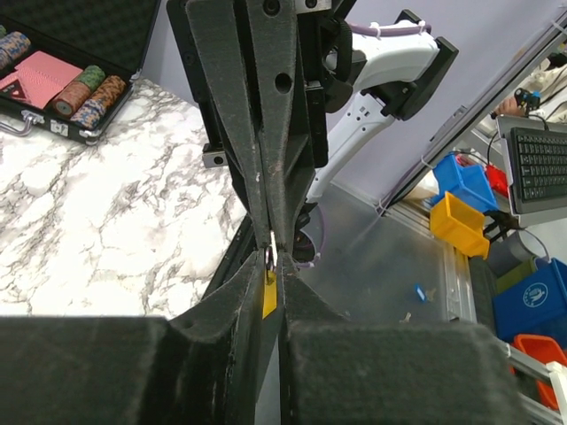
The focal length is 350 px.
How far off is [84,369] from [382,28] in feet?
1.44

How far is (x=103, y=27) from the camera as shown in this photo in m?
0.72

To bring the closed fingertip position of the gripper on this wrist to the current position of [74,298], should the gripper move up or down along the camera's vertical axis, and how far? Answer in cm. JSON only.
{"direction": "down", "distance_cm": 9.7}

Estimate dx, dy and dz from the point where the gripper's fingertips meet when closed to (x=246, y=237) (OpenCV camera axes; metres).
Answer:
(-0.071, 0.023, 0.535)

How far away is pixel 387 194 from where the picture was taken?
0.93 m

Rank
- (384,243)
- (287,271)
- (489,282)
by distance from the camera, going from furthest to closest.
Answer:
(489,282) → (384,243) → (287,271)

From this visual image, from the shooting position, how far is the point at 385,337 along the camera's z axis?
33mm

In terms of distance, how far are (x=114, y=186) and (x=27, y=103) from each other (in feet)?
0.71

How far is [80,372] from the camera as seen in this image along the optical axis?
31 millimetres

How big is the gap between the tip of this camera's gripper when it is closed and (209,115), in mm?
104

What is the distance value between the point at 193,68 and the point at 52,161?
55.4 cm

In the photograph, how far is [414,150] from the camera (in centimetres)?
83.1

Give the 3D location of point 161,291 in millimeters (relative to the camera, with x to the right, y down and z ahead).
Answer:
(-197, 119, 547)

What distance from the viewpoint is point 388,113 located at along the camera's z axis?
512 millimetres

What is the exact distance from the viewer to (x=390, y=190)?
3.010 feet

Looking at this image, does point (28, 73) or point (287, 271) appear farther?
point (28, 73)

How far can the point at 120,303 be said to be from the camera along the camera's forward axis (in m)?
0.51

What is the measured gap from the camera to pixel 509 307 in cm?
213.9

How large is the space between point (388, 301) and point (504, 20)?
58.3 cm

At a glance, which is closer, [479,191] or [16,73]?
[16,73]

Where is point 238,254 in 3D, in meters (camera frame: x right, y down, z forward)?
(-0.088, 0.071, 0.653)

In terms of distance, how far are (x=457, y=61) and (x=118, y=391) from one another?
814mm

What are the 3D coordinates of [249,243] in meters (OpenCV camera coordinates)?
(-0.071, 0.051, 0.679)

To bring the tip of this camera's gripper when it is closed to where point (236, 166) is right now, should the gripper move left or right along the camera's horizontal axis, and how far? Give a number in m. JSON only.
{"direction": "left", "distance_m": 0.021}

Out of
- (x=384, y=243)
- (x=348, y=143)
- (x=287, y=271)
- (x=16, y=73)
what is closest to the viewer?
(x=287, y=271)

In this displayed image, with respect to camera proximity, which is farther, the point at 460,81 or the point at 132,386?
the point at 460,81

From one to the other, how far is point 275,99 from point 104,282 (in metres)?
0.47
